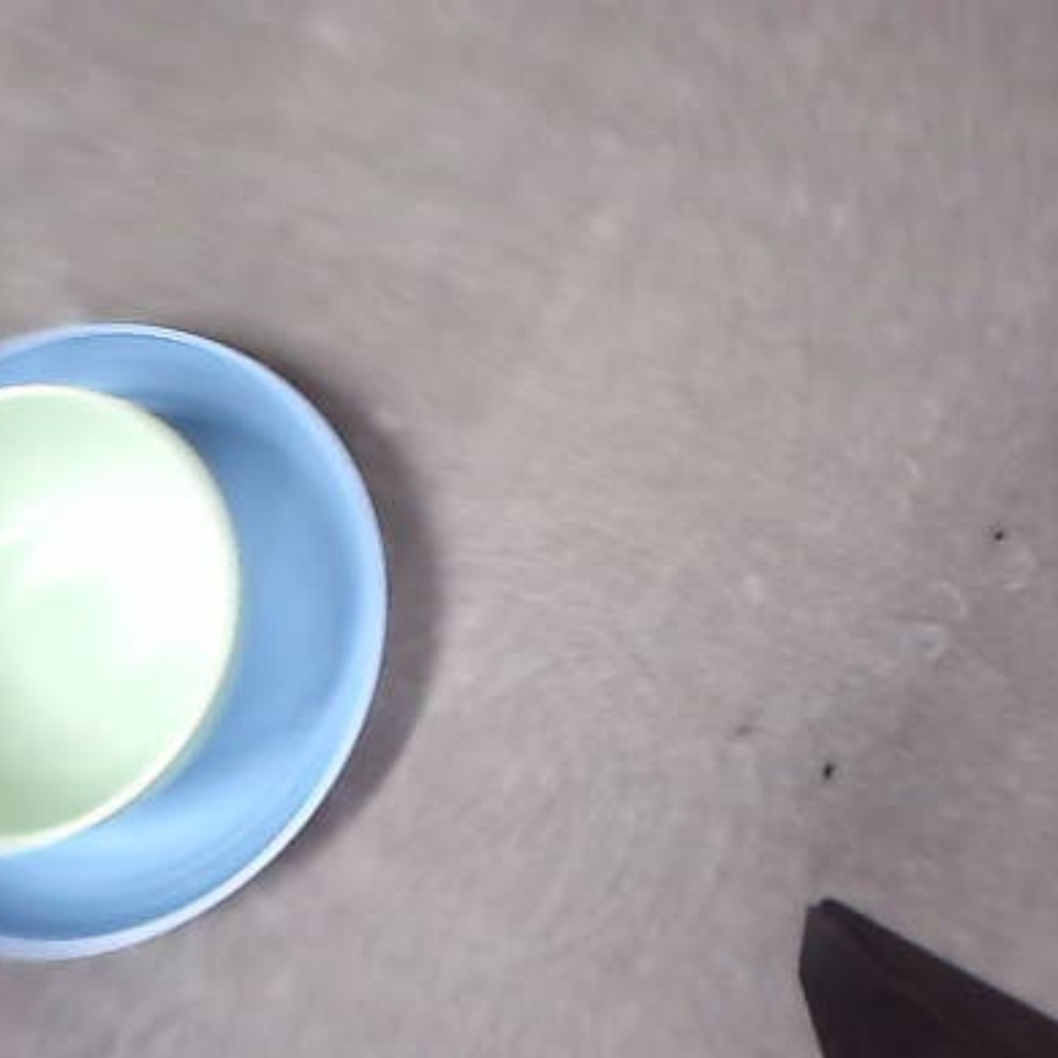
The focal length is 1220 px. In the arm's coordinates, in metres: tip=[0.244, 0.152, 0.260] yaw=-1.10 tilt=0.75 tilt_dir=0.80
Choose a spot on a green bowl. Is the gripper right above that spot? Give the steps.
Green bowl: at (12, 632)
Going straight down, the gripper lands at: (596, 1025)
Gap right in the picture ≈ -0.174 m
Gap up in the picture ≈ 0.120 m
Picture right, in the arm's axes = (cos(yaw), sin(yaw)) = (cos(-1.10), sin(-1.10)) = (0.454, -0.891)
Picture up, in the arm's axes = (-sin(yaw), cos(yaw)) = (0.891, 0.454)
Move = gap right × picture right + gap up × picture up = -0.174 × (0.454, -0.891) + 0.120 × (0.891, 0.454) = (0.028, 0.210) m
New position = tip + move = (0.244, 0.152) + (0.028, 0.210) = (0.272, 0.362) m
Length of the move = √(0.028² + 0.210²) = 0.212 m
Lined up (within 0.02 m)? 0.212 ≥ 0.02, so no
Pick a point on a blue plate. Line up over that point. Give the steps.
Blue plate: at (131, 877)
Going straight down, the gripper lands at: (596, 1025)
Gap right in the picture ≈ -0.133 m
Gap up in the picture ≈ 0.042 m
Picture right, in the arm's axes = (cos(yaw), sin(yaw)) = (cos(-1.10), sin(-1.10)) = (0.454, -0.891)
Picture up, in the arm's axes = (-sin(yaw), cos(yaw)) = (0.891, 0.454)
Move = gap right × picture right + gap up × picture up = -0.133 × (0.454, -0.891) + 0.042 × (0.891, 0.454) = (-0.023, 0.138) m
New position = tip + move = (0.244, 0.152) + (-0.023, 0.138) = (0.221, 0.290) m
Length of the move = √((-0.023)² + 0.138²) = 0.140 m
Lined up to begin with (within 0.02 m)? 0.140 ≥ 0.02, so no
